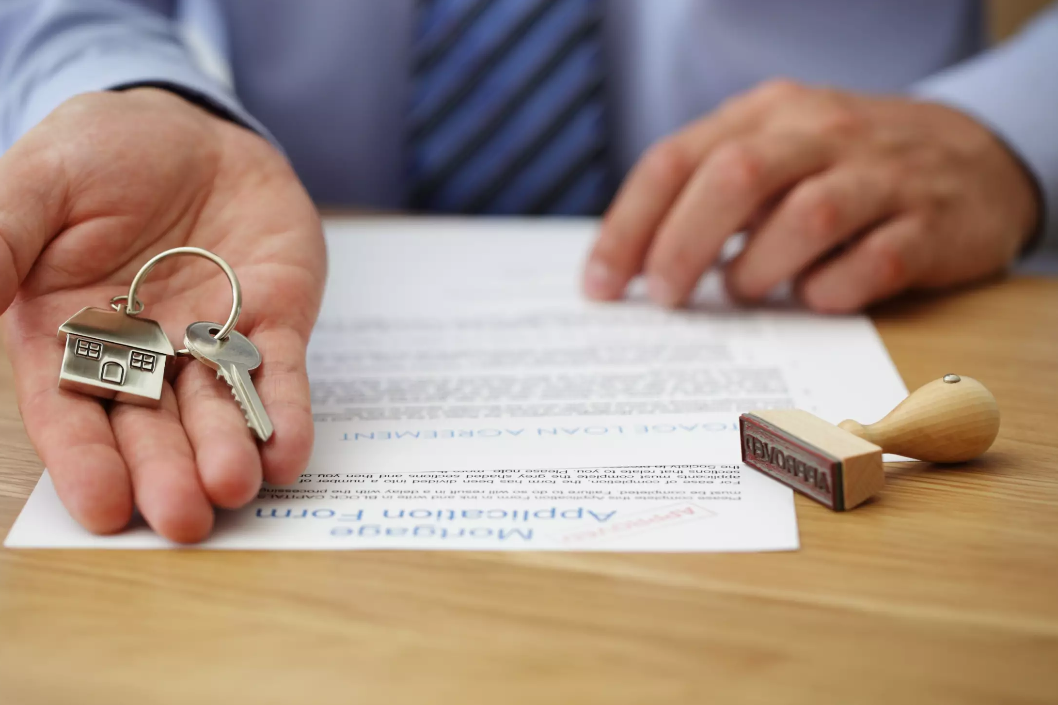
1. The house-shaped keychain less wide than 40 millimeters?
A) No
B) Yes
B
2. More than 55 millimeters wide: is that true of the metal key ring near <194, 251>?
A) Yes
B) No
B
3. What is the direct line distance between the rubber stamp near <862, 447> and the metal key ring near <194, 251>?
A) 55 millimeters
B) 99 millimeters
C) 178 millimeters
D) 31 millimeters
C
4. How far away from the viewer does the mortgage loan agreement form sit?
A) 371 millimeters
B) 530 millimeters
A
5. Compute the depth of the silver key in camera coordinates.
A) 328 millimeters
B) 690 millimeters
A
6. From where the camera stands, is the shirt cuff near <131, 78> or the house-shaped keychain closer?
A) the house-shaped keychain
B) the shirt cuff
A
